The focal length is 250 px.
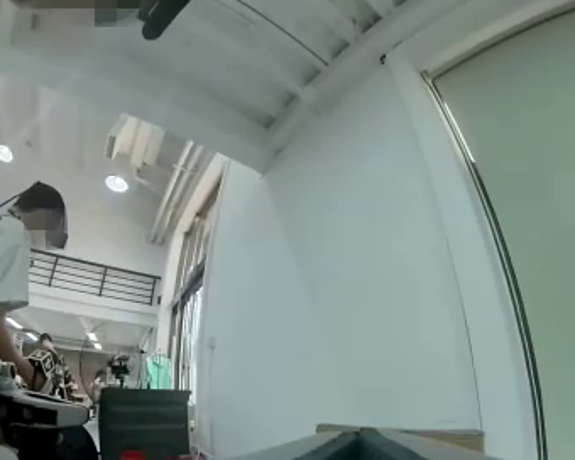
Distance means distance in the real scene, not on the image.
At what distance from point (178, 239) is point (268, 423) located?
223.04 inches

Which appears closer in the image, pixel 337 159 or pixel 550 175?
pixel 550 175

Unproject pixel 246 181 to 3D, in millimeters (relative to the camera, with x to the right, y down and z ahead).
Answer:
(-373, -434, 2436)

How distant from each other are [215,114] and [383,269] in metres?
1.585

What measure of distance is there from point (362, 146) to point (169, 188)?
5093mm

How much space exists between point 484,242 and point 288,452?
0.676 m

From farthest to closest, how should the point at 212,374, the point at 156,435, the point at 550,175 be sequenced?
the point at 212,374 > the point at 156,435 > the point at 550,175

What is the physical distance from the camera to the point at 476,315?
470 mm

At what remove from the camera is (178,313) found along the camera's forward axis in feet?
14.930

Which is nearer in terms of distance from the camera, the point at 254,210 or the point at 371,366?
the point at 371,366

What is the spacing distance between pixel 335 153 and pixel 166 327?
196.40 inches

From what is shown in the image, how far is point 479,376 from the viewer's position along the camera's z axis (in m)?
0.398

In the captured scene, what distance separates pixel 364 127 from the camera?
1222 millimetres

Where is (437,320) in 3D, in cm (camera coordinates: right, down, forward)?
(39.9, 23.2, 57.4)

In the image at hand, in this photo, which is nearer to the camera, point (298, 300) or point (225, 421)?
point (298, 300)

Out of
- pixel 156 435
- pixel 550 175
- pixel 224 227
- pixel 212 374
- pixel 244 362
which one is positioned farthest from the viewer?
pixel 224 227

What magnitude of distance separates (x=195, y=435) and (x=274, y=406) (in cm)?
146.3

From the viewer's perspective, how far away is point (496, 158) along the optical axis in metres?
0.755

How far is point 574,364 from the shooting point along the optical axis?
0.320 m

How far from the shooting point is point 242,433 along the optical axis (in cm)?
121.1

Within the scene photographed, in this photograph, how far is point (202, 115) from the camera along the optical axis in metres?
1.742

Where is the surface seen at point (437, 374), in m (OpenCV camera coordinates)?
(0.379, 0.365, 0.506)

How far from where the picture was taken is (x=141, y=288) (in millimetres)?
5652
